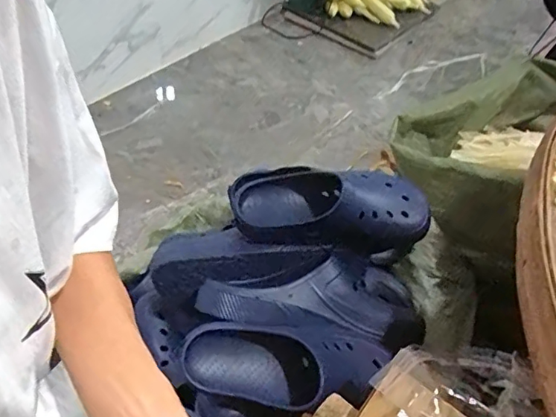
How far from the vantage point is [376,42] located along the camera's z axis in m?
2.553

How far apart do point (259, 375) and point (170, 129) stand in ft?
4.240

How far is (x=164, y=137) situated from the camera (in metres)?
1.756

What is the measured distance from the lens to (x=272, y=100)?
2.081 meters

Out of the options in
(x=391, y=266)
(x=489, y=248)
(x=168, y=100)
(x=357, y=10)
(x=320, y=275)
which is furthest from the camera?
(x=357, y=10)

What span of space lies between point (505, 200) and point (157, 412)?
88.0 centimetres

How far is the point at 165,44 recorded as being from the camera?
2063 mm

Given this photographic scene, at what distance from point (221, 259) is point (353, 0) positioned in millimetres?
2244

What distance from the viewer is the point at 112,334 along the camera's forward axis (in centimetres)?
37.1

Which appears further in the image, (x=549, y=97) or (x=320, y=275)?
(x=549, y=97)

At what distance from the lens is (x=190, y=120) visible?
180.7 centimetres

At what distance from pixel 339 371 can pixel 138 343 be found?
30.2cm

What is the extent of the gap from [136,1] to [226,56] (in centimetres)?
41.4

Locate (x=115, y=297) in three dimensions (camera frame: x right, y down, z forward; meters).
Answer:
(-0.121, 0.066, 0.396)

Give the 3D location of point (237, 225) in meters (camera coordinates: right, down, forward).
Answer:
(-0.057, 0.025, 0.749)

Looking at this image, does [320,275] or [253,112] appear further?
[253,112]

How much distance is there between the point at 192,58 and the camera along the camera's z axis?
217.3cm

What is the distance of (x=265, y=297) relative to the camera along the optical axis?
0.676 m

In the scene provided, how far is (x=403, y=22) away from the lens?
2.725 meters

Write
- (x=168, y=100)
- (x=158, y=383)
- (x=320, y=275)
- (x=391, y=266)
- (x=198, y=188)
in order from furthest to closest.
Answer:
(x=168, y=100) > (x=198, y=188) > (x=391, y=266) > (x=320, y=275) > (x=158, y=383)

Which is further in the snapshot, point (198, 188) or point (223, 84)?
point (223, 84)

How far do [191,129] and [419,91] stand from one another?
1.164m

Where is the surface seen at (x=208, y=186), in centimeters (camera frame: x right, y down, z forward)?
(-20.7, -6.6, 158.6)
